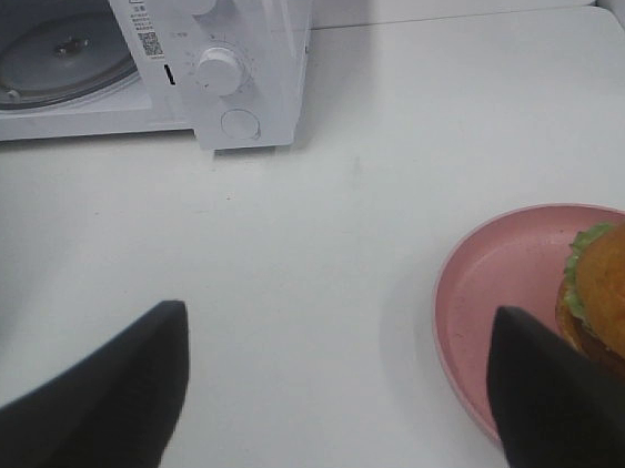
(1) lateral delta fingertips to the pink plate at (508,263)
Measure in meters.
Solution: 0.130m to the right
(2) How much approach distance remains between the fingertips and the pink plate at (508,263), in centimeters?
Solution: 26.8cm
